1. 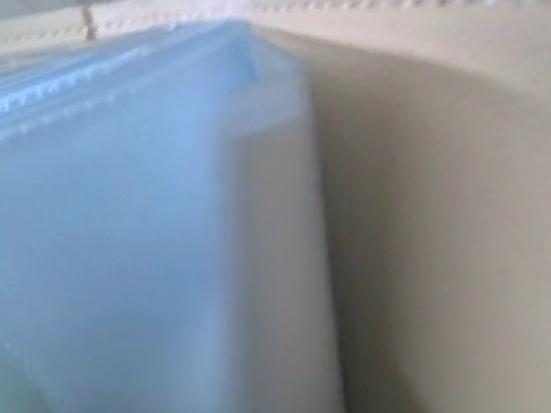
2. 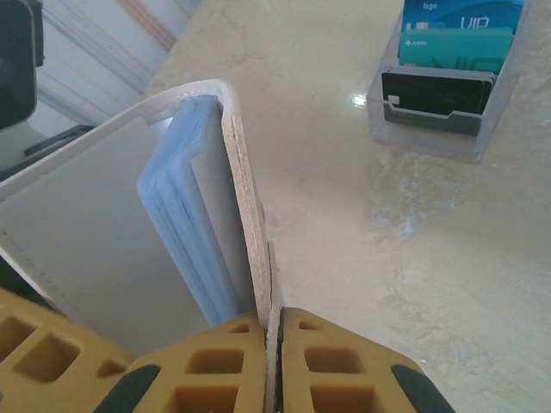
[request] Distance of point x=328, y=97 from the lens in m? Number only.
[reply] 0.406
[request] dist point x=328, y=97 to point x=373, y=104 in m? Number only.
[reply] 0.083
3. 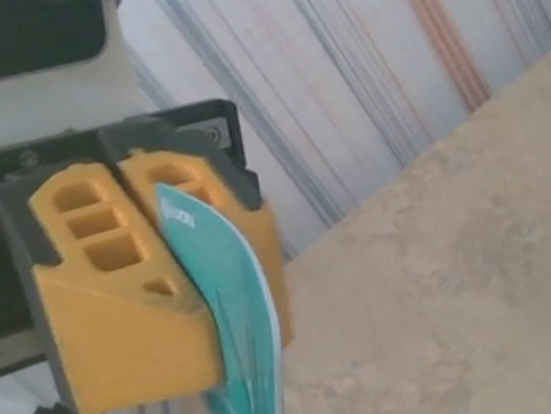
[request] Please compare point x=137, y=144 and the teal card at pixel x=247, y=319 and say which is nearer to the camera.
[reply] teal card at pixel x=247, y=319
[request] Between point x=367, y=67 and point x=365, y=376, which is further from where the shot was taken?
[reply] point x=367, y=67
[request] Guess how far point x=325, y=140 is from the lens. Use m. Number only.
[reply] 0.776
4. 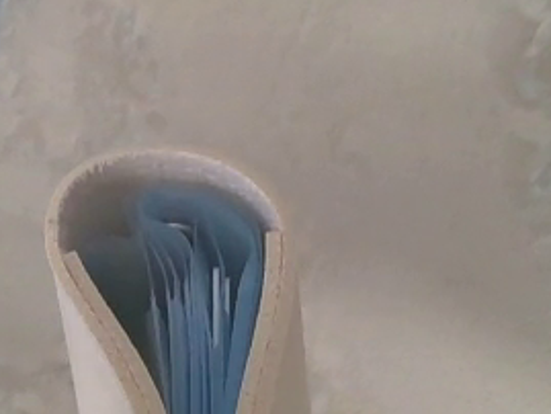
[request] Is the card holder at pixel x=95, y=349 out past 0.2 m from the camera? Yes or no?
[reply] no
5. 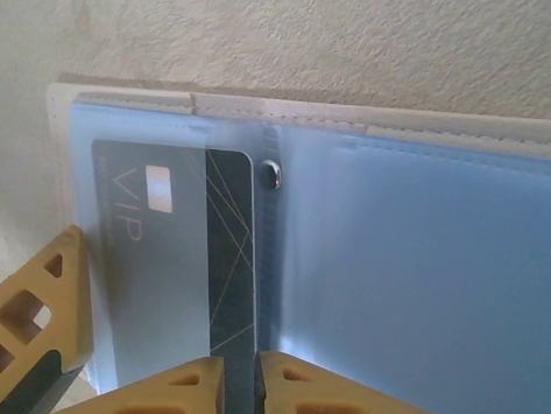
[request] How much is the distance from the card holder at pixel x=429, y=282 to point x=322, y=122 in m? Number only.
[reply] 0.037
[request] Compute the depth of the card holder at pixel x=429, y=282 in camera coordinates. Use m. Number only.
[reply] 0.087
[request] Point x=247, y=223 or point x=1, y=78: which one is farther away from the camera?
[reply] point x=1, y=78
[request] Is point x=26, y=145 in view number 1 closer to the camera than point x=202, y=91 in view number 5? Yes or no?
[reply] yes
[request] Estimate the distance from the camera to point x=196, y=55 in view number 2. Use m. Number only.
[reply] 0.588
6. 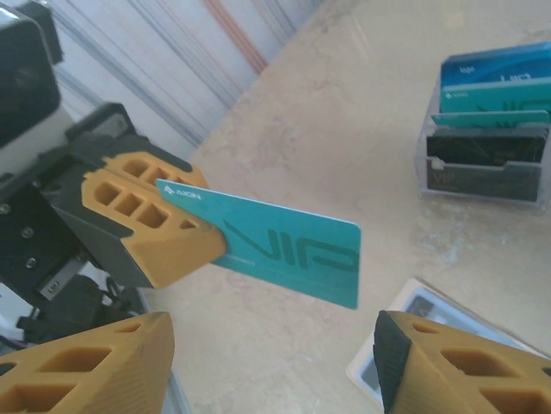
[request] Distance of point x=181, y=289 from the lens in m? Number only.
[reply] 0.500
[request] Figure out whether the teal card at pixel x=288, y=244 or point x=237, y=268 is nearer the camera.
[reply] teal card at pixel x=288, y=244
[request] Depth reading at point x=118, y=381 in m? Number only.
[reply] 0.063
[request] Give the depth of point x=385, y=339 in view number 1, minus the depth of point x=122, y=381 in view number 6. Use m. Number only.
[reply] 0.024
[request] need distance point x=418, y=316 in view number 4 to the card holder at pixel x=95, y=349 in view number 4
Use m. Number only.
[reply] 0.209
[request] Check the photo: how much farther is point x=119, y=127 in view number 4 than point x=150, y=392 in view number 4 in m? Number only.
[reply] 0.379
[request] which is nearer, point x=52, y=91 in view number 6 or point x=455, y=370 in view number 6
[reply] point x=455, y=370 in view number 6
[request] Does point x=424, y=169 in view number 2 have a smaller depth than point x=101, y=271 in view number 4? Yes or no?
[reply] no
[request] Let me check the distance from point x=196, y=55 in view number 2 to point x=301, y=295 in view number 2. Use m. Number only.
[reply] 0.462
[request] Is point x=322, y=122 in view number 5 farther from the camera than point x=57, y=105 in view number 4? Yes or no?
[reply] no
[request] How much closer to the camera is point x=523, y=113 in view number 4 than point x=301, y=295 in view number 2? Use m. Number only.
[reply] 0.065
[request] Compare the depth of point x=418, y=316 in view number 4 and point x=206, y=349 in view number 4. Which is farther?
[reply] point x=418, y=316 in view number 4
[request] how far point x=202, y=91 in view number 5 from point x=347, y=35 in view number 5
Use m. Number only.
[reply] 0.038
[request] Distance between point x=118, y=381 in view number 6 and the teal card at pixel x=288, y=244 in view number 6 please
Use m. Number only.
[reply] 0.077
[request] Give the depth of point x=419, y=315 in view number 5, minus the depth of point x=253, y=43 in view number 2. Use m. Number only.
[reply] -0.429
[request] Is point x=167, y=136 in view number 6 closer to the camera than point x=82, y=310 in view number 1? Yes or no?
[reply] no
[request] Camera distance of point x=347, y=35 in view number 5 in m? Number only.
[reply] 0.086
